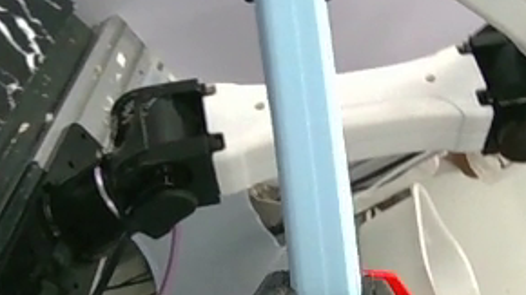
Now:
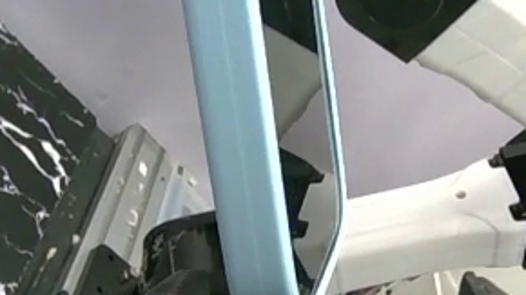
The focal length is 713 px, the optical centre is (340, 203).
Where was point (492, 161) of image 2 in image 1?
[461, 48]
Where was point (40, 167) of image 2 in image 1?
[14, 41]
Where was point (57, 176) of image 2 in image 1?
[31, 53]
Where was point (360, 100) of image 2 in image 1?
out of view
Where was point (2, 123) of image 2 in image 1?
out of view
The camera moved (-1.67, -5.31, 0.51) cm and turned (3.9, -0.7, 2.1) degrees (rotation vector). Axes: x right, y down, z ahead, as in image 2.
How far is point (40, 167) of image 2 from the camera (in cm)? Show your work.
Same point in image 1: (14, 41)
Lens distortion: small
With the camera's turn undone = (14, 41) rotated by (-3.9, 0.7, -2.1) degrees = (24, 104)
Parallax in y = 104 − 167 = -63 px
Pixels from centre = 104 − 203 = -99 px
Depth = (focal length × move down − pixels from centre × move ahead) / parallax = (713 × (-5.31) − (-99) × 0.51) / (-63) = (-3786.03 − (-50.49)) / (-63) = -3735.54 / (-63) = 59.3 cm
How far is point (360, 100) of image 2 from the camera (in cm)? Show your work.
Same point in image 1: out of view, so can't triangulate
Estimated depth ≈ 73.6 cm
